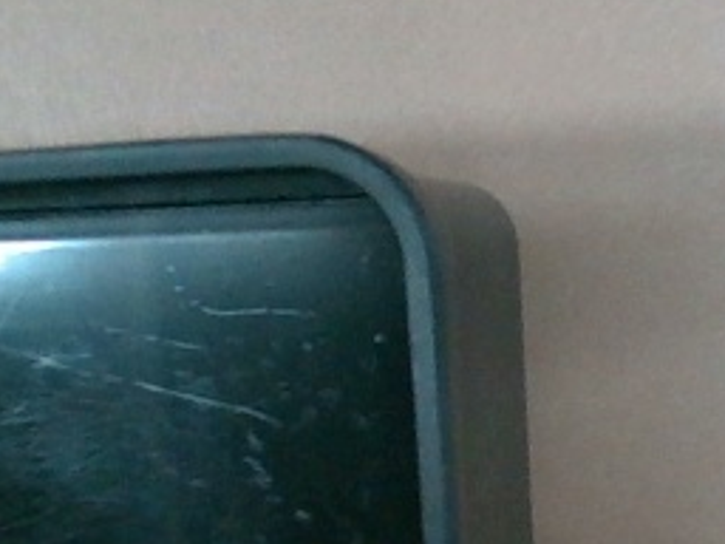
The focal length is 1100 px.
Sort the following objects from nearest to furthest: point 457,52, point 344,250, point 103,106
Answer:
1. point 344,250
2. point 457,52
3. point 103,106

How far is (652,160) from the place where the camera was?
0.213 metres

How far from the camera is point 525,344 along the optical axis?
0.725 feet

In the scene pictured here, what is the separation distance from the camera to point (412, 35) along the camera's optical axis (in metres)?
0.223

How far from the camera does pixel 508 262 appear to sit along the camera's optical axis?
0.606 ft

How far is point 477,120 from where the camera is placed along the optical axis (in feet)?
0.728

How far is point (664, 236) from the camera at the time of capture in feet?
0.703

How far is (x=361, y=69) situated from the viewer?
0.227m

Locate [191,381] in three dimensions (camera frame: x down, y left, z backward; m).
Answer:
(0.020, 0.031, -0.209)

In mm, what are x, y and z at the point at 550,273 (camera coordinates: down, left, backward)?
(0, -38, -221)

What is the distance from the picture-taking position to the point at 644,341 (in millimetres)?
218

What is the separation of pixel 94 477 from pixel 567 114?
4.51 inches

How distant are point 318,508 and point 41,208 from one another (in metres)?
0.073

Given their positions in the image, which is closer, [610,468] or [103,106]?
[610,468]

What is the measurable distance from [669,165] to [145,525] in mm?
123

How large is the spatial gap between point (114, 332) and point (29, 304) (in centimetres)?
1.7

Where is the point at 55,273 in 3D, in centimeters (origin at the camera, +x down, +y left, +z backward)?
(0.1, 5.5, -21.3)

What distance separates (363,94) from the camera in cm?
22.7

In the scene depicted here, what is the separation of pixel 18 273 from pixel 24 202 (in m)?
0.031

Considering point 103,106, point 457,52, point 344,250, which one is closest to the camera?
point 344,250

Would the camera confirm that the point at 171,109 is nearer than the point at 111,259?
No

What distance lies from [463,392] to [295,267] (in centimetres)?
7.6
